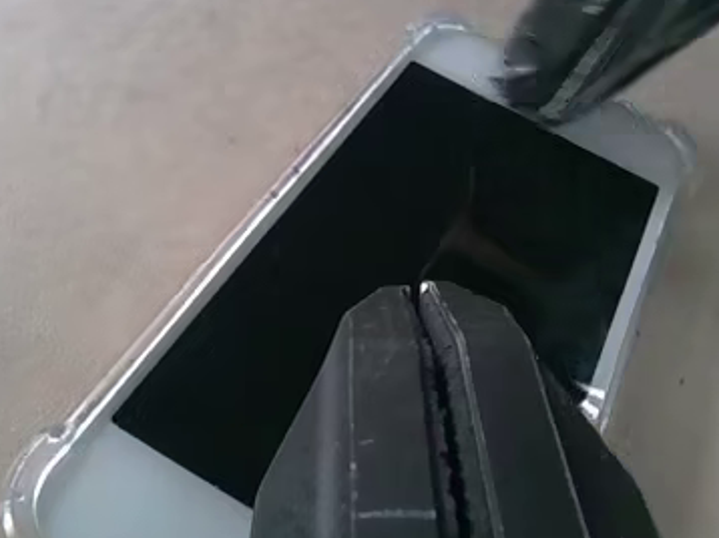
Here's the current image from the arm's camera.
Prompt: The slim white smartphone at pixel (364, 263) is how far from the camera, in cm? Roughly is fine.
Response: 12cm

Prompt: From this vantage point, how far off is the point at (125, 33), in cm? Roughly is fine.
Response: 15cm

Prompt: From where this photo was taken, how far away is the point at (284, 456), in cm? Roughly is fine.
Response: 7cm

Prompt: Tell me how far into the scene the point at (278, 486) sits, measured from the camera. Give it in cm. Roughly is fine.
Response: 7cm

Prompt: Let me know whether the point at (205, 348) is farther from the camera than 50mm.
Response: yes

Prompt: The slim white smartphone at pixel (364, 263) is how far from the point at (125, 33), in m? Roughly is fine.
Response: 0.07m

